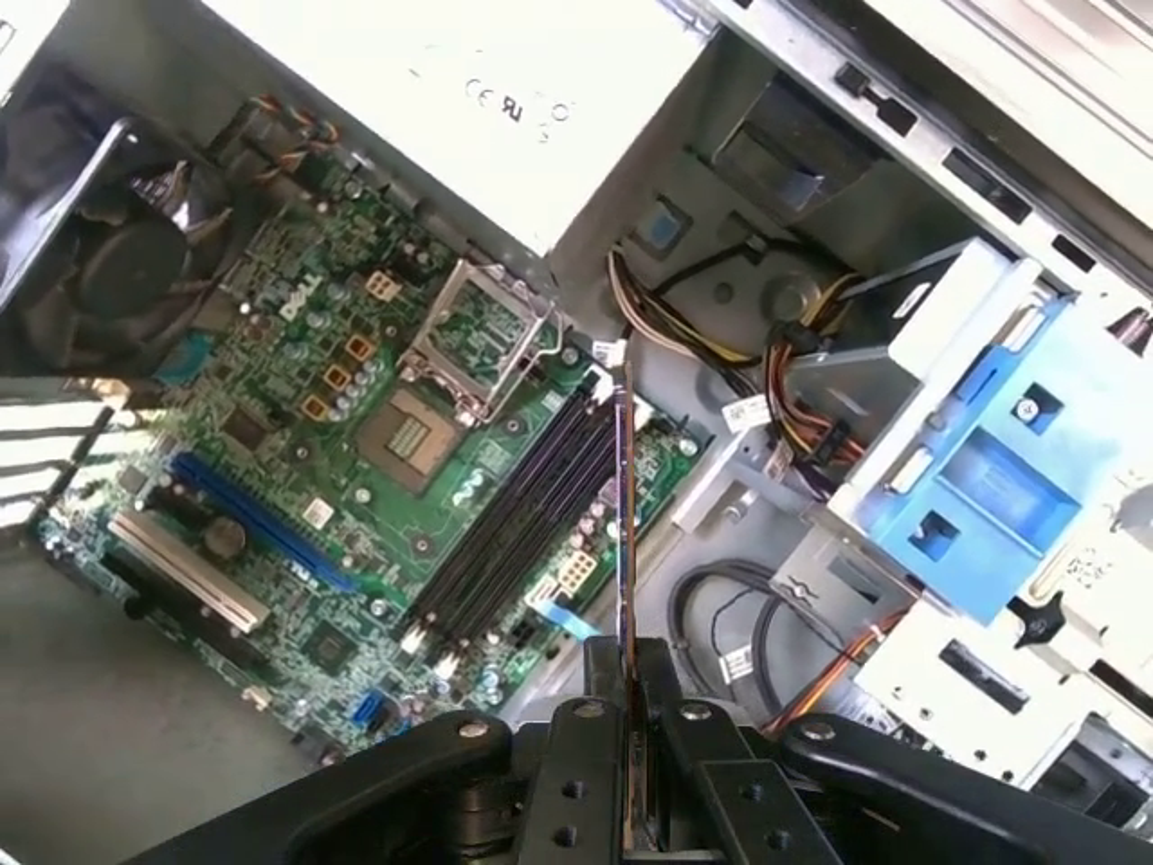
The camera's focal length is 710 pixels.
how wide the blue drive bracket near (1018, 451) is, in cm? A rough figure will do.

5 centimeters

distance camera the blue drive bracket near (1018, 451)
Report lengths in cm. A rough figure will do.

19 centimeters

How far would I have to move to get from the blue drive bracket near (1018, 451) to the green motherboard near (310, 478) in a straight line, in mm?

300 millimeters

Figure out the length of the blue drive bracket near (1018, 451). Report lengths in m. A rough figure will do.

0.08 meters

